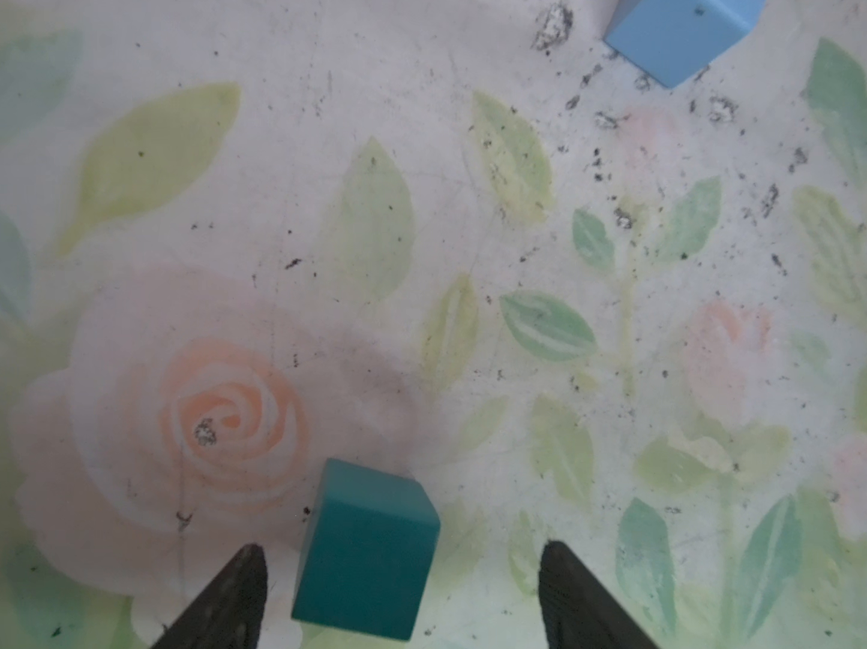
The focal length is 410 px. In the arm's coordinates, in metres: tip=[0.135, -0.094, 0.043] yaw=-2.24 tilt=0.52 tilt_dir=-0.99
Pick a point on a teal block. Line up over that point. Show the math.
Teal block: pixel (365, 554)
Spot straight below the gripper: (397, 557)
Gap right in the picture ≈ -0.008 m
Gap up in the picture ≈ 0.002 m
Picture right, in the arm's axes = (cos(yaw), sin(yaw)) = (cos(-2.24), sin(-2.24)) = (-0.620, -0.784)
Picture up, in the arm's axes = (-sin(yaw), cos(yaw)) = (0.784, -0.620)
Move = gap right × picture right + gap up × picture up = -0.008 × (-0.620, -0.784) + 0.002 × (0.784, -0.620) = (0.007, 0.005) m
New position = tip + move = (0.135, -0.094) + (0.007, 0.005) = (0.142, -0.089) m
Distance to move = √(0.007² + 0.005²) = 0.009 m
Lined up before moving (within 0.02 m)? 0.009 < 0.02, so yes
